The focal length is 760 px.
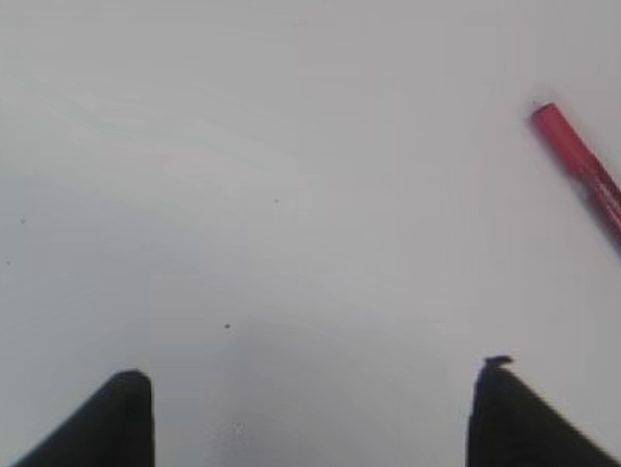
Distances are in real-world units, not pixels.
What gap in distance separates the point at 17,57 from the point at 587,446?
0.276m

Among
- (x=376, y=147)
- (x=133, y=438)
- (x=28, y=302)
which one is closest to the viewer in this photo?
(x=133, y=438)

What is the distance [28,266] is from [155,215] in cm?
5.5

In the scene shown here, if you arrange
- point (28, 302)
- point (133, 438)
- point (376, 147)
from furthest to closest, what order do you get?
1. point (376, 147)
2. point (28, 302)
3. point (133, 438)

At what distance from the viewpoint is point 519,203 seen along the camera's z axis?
1.143 ft

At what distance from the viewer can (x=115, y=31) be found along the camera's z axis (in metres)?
0.311

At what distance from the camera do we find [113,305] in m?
0.316

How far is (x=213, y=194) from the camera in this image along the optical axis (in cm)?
32.2

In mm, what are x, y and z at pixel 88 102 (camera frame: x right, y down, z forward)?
(-91, -54, 311)

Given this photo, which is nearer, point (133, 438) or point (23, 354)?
point (133, 438)

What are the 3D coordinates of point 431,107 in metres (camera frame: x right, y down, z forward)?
(0.054, -0.056, 0.339)

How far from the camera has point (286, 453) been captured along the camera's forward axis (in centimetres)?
33.2

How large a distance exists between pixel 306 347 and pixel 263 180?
0.246ft

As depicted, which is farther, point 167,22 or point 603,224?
point 603,224

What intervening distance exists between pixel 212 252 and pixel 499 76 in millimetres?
151

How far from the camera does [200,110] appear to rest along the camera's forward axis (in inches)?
12.57

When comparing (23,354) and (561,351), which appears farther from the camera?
(561,351)

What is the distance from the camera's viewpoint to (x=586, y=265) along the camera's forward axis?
35.6 centimetres

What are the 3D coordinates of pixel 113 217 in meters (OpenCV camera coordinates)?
(-0.082, -0.007, 0.314)

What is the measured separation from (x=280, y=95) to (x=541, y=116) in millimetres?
117

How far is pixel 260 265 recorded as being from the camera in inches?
12.86

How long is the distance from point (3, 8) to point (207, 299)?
0.143m

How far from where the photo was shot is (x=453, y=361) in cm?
34.5
